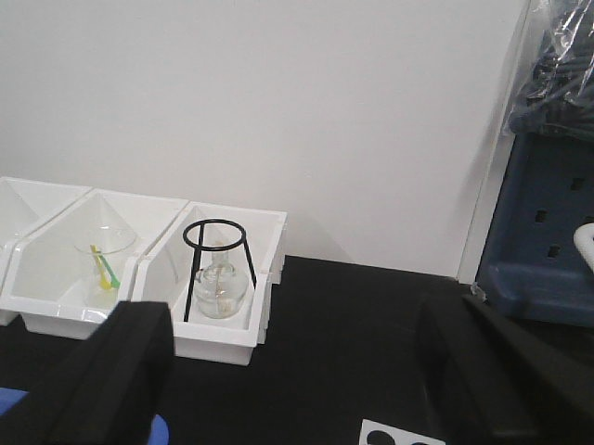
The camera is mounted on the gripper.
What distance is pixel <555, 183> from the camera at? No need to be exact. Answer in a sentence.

The distance from the camera to pixel <555, 183> is 656 mm.

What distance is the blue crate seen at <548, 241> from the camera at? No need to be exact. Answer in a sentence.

The distance from the camera to the blue crate seen at <548, 241> is 695 mm.

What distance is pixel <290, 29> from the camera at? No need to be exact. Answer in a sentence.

The distance from the camera to pixel <290, 29> is 648 mm.

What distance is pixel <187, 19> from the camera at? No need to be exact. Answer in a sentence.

The distance from the camera to pixel <187, 19> is 661 mm.

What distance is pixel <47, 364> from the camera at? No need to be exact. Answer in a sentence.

The distance from the camera to pixel <47, 364> is 545 mm.

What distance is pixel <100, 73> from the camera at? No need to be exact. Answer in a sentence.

The distance from the camera to pixel <100, 73> is 713 mm.

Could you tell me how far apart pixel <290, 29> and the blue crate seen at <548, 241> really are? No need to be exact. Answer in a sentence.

Pixel <290, 29> and the blue crate seen at <548, 241> are 490 mm apart.

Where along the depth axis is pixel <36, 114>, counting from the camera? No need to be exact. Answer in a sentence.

In this image, the depth of pixel <36, 114> is roughly 758 mm.

